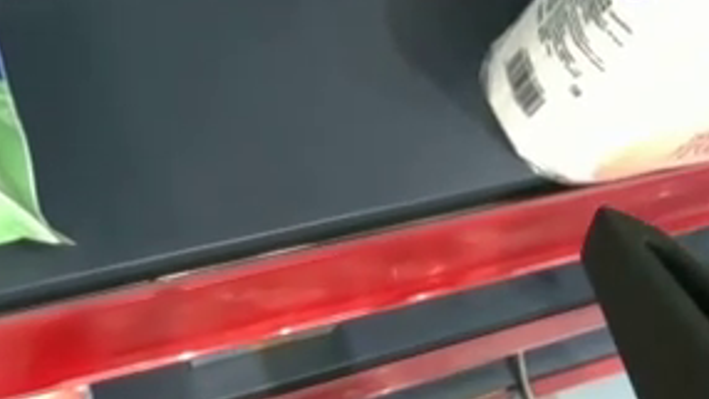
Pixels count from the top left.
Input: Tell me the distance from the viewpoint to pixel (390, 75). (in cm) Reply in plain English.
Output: Close to 37.2 centimeters.
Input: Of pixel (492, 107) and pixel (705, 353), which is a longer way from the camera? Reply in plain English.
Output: Pixel (492, 107) is deeper.
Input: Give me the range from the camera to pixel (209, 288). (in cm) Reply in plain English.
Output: About 31.0 centimeters.
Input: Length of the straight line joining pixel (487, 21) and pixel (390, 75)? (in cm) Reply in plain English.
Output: Around 5.9 centimeters.
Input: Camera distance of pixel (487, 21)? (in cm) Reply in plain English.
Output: The depth is 40.0 centimeters.
